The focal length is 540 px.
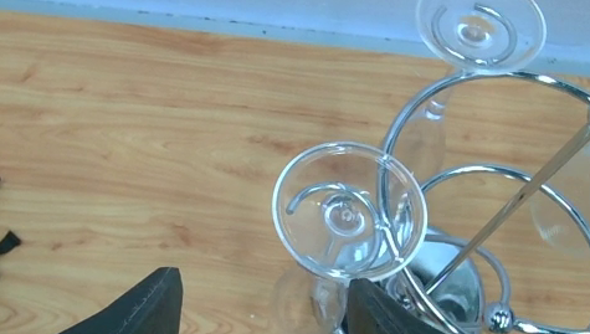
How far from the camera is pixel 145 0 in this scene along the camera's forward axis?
0.62m

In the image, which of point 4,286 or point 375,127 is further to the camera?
point 375,127

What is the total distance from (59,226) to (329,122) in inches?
11.06

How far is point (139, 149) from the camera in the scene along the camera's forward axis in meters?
0.52

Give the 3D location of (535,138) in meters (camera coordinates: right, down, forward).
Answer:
(0.246, -0.028, 0.568)

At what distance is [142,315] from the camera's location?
4.12 inches

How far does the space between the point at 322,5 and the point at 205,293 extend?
0.34 meters

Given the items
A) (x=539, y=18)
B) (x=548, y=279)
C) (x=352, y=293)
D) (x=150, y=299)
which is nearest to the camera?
(x=150, y=299)

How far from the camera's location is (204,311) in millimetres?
448

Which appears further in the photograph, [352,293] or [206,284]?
[206,284]

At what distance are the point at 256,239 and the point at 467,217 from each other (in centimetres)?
20.1

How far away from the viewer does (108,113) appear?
0.54 m

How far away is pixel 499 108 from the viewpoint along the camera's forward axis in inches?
22.93

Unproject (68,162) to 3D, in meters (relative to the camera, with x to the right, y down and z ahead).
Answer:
(-0.218, -0.005, 0.508)

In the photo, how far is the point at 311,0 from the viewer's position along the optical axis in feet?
1.97

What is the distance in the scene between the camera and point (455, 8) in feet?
1.01

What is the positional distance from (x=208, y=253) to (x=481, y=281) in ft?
0.79

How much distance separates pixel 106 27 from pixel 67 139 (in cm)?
14.6

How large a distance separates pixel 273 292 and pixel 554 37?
0.42 m

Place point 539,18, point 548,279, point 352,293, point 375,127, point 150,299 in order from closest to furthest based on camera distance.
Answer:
1. point 150,299
2. point 352,293
3. point 539,18
4. point 548,279
5. point 375,127

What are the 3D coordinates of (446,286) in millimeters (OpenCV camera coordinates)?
(128, 102, 456)

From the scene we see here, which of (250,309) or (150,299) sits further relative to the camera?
(250,309)

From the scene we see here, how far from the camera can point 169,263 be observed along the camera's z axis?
467 millimetres
